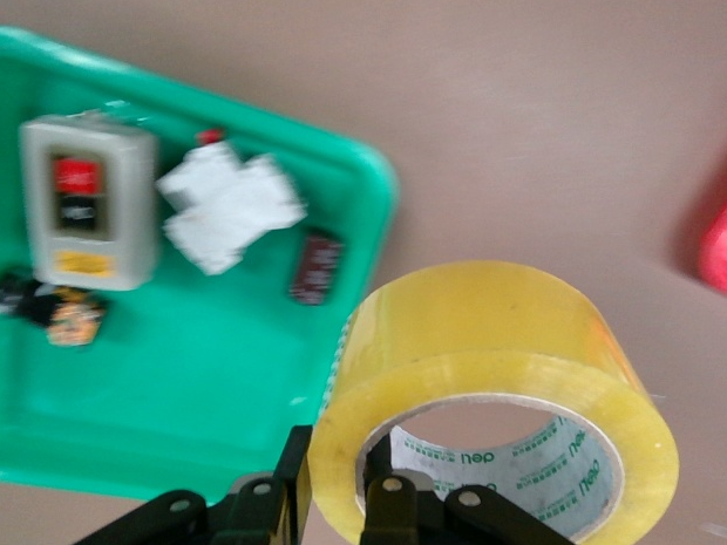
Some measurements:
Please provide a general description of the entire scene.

A black gripper holds a roll of translucent yellow tape in the foreground, above a plain brownish surface. Behind it on the left, a green tray contains a grey box with a red and a black part on its front, a white item, and several other small objects. Part of a red object is visible at the right edge.

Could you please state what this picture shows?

The picture shows a black gripper grasping a roll of yellow tape beside a green tray that holds several small objects.

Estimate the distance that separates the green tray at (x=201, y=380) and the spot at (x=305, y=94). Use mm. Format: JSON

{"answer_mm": 238}

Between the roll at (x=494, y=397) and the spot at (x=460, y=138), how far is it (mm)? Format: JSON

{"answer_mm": 239}

